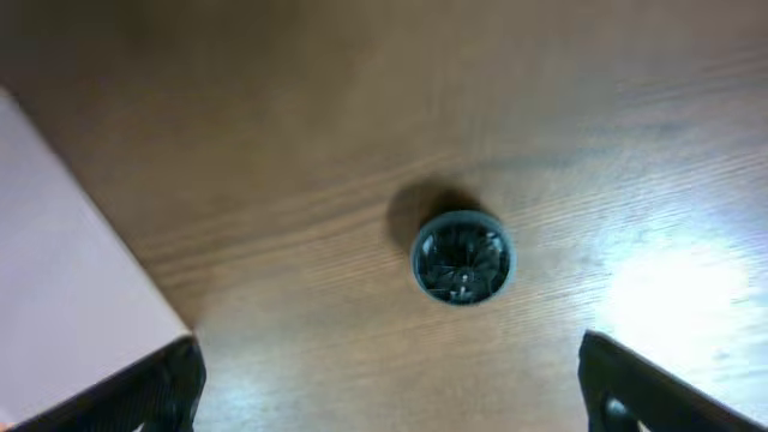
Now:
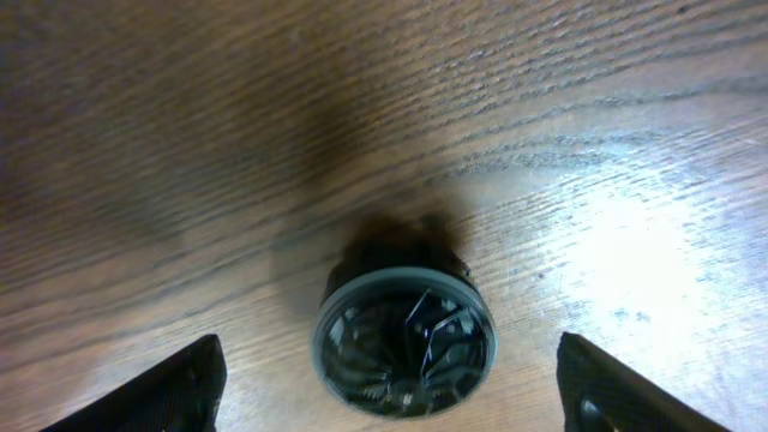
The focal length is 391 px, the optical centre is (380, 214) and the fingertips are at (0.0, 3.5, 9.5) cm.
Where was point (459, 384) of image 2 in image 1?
[492, 282]
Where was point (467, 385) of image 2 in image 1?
[497, 284]
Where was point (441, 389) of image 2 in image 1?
[481, 283]
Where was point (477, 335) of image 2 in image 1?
[504, 252]
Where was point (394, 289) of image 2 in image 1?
[460, 223]
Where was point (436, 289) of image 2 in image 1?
[483, 225]
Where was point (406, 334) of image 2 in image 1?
[465, 250]
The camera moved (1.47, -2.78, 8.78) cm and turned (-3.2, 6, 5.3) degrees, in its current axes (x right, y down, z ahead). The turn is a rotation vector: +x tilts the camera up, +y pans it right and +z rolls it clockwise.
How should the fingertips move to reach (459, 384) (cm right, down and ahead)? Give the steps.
Same point in image 1: (492, 282)
Lens distortion: small
Corrected for the turn = (492, 282) rotated by (3.2, -6, -5.3) degrees = (453, 250)
Shift in y = 250 - 384 = -134 px
Pixels from centre = 250 - 214 = 36 px
Depth = (focal length × move down - pixels from centre × move ahead) / shift = (391 × (-2.78) - 36 × 8.78) / (-134) = (-1086.98 - 316.08) / (-134) = -1403.06 / (-134) = 10.5 cm
Right of the camera = (x - centre x) × depth / focal length = (459 - 380) × 10.5 / 391 = 2.1 cm
Down from the camera = (y - centre y) × depth / focal length = (384 - 214) × 10.5 / 391 = 4.6 cm
From the fingertips = (right, down, depth) - fingertips = (2.1, 4.6, 10.5) - (0.0, 3.5, 9.5) = (2.1, 1.1, 1.0) cm
Between the fingers? maybe
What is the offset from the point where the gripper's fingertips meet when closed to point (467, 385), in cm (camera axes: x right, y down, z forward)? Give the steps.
Same point in image 1: (497, 284)
Lens distortion: small
Corrected for the turn = (497, 284) rotated by (3.2, -6, -5.3) degrees = (458, 251)
Shift in y = 251 - 385 = -134 px
Pixels from centre = 251 - 214 = 37 px
Depth = (focal length × move down - pixels from centre × move ahead) / shift = (391 × (-2.78) - 37 × 8.78) / (-134) = (-1086.98 - 324.86) / (-134) = -1411.84 / (-134) = 10.5 cm
Right of the camera = (x - centre x) × depth / focal length = (467 - 380) × 10.5 / 391 = 2.3 cm
Down from the camera = (y - centre y) × depth / focal length = (385 - 214) × 10.5 / 391 = 4.6 cm
From the fingertips = (right, down, depth) - fingertips = (2.3, 4.6, 10.5) - (0.0, 3.5, 9.5) = (2.3, 1.1, 1.0) cm
Between the fingers? maybe
